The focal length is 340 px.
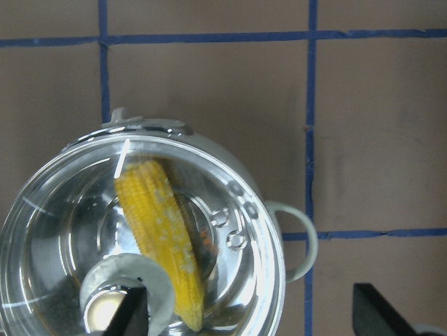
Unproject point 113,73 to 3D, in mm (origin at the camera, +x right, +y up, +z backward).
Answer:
(-128, 109, -391)

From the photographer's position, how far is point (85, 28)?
0.39 m

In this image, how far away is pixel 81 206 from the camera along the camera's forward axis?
1.146 feet

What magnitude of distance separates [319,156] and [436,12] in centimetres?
21.3

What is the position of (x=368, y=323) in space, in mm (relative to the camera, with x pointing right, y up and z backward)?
(56, -60, -129)

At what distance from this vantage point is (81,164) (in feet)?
0.92

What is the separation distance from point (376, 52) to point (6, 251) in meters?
0.43

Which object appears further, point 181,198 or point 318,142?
point 318,142

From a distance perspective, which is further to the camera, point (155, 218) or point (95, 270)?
point (155, 218)

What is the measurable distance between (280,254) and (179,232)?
0.10 metres

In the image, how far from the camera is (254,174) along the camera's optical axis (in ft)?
1.33

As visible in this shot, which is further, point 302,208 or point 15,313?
point 302,208

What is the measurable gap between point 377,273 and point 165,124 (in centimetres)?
32.1

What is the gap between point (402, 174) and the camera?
0.41m

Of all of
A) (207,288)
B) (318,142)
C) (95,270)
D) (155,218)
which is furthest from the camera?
(318,142)

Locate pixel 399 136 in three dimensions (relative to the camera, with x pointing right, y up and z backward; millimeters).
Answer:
(211, 38, -400)

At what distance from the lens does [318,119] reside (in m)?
0.40

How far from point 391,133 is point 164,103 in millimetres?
272

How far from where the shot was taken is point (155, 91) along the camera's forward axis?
15.50 inches

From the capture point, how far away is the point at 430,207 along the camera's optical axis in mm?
410

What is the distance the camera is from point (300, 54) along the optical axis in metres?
0.39

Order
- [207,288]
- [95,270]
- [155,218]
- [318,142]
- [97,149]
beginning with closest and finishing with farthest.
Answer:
1. [95,270]
2. [97,149]
3. [155,218]
4. [207,288]
5. [318,142]

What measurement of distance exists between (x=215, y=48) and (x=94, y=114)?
16.1cm
